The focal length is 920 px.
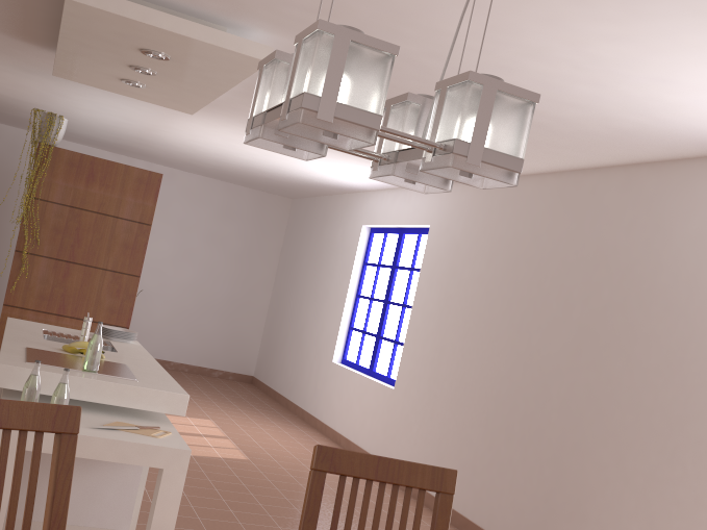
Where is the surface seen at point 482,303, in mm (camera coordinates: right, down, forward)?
(938, 280, 6662)

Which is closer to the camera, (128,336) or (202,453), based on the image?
(128,336)

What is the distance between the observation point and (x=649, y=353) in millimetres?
4786

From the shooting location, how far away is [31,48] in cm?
604

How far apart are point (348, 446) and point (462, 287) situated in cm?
227

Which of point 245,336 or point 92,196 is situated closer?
point 92,196

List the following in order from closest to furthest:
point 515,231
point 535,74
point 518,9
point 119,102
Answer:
1. point 518,9
2. point 535,74
3. point 515,231
4. point 119,102

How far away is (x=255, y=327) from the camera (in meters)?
12.2

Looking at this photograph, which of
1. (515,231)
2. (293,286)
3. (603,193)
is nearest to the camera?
(603,193)

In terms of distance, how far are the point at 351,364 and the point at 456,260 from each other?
2.35m

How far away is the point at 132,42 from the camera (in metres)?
4.53

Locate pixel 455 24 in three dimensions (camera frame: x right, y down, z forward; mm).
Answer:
(392, -917, 3568)

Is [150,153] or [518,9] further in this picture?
[150,153]

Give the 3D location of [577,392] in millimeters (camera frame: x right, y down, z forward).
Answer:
(1308, 742, 5311)

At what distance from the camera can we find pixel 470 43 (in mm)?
3760

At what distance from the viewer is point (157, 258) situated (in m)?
11.8

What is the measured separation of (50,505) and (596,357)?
12.9 feet

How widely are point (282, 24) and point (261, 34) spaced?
0.93 feet

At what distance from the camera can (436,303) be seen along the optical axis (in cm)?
740

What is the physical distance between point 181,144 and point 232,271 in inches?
126

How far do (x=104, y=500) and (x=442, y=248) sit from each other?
160 inches

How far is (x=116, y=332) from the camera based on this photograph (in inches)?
234

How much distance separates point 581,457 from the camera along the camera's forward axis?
5127 millimetres
